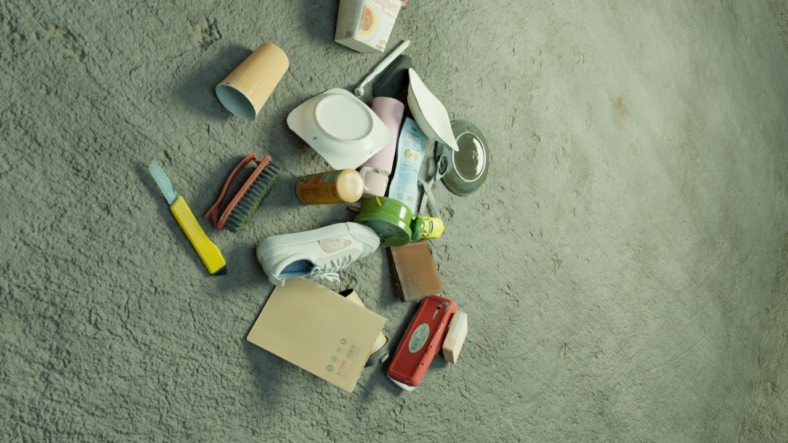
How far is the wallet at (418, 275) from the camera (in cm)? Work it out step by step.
Edge pixels: (405, 245), (421, 298)
True size parallel to the image plane ≈ 11.6 cm
Apparent size = √((421 - 405)² + (298 - 245)²) = 55 px
Focal length ≈ 560 px
Distance from the camera = focal length · true size / apparent size = 560 · 11.6 / 55 = 118.1 cm
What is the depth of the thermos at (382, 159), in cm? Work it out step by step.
Edge pixels: (389, 97), (368, 197)
True size parallel to the image plane ≈ 20.3 cm
Apparent size = √((389 - 368)² + (197 - 97)²) = 102 px
Distance from the camera = focal length · true size / apparent size = 560 · 20.3 / 102 = 111.5 cm
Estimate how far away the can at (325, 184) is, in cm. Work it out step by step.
Edge pixels: (295, 189), (363, 185)
True size parallel to the image plane ≈ 12.1 cm
Apparent size = √((363 - 295)² + (189 - 185)²) = 68 px
Distance from the camera = focal length · true size / apparent size = 560 · 12.1 / 68 = 99.6 cm
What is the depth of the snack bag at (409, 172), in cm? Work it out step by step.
Edge pixels: (414, 121), (402, 202)
True size parallel to the image plane ≈ 17.0 cm
Apparent size = √((414 - 402)² + (202 - 121)²) = 82 px
Distance from the camera = focal length · true size / apparent size = 560 · 17.0 / 82 = 116.1 cm
